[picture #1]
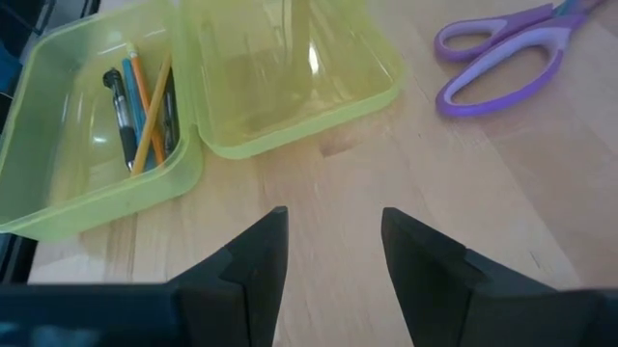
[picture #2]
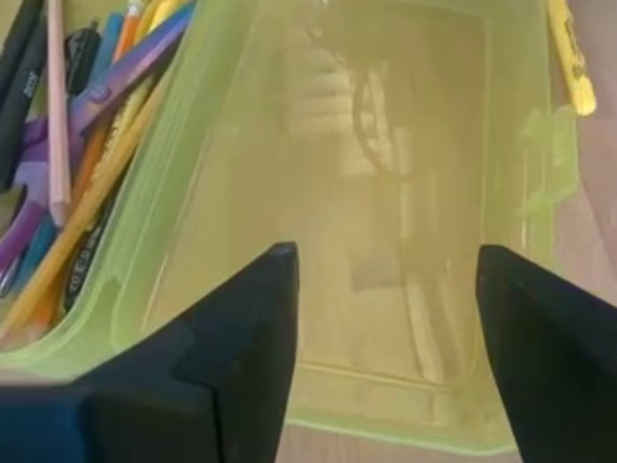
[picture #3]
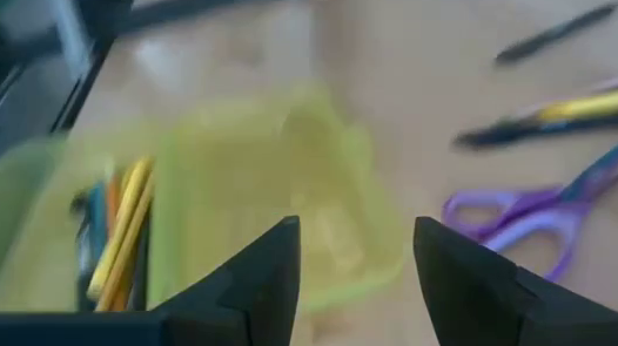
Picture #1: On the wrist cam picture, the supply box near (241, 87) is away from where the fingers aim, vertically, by three centimetres up.
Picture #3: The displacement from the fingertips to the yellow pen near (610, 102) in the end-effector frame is twenty centimetres to the right, one centimetre up and nineteen centimetres forward.
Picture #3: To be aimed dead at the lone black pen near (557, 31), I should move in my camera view up.
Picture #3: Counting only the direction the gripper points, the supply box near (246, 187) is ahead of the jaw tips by nineteen centimetres.
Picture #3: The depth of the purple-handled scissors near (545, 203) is twenty-three centimetres.
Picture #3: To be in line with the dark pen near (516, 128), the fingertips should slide thirteen centimetres to the right.
